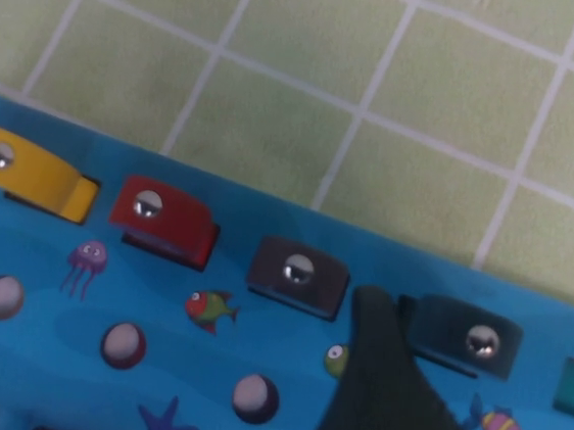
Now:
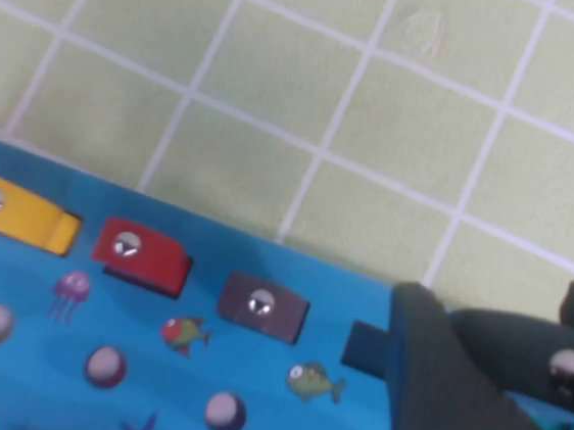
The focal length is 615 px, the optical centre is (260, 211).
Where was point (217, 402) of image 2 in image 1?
[245, 386]
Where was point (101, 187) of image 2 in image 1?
[121, 149]
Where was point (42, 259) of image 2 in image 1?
[57, 227]
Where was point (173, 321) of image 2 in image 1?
[198, 294]
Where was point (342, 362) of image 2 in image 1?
hidden
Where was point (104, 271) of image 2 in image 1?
[123, 239]
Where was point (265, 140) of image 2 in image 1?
[299, 100]
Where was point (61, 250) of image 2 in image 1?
[78, 218]
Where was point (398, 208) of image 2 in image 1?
[449, 173]
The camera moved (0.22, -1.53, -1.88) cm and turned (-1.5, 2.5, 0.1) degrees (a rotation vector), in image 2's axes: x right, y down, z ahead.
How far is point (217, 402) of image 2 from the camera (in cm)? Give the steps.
Same point in image 1: (245, 386)
Lens distortion: small
Corrected for the turn = (245, 386) rotated by (1.5, -2.5, -0.1) degrees = (219, 369)
Parallax in y = 369 - 402 = -33 px
Pixels from centre = 369 - 211 = 158 px
Depth = (focal length * move down - pixels from centre * move ahead) / parallax = (615 * (-1.53) - 158 * (-1.88)) / (-33) = (-940.95 - (-297.04)) / (-33) = -643.91 / (-33) = 19.5 cm
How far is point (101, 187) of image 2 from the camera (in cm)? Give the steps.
Same point in image 1: (121, 149)
Lens distortion: small
Corrected for the turn = (121, 149) rotated by (1.5, -2.5, -0.1) degrees = (92, 132)
Parallax in y = 132 - 187 = -55 px
Pixels from centre = 132 - 211 = -79 px
Depth = (focal length * move down - pixels from centre * move ahead) / parallax = (615 * (-1.53) - (-79) * (-1.88)) / (-55) = (-940.95 - 148.52) / (-55) = -1089.47 / (-55) = 19.8 cm
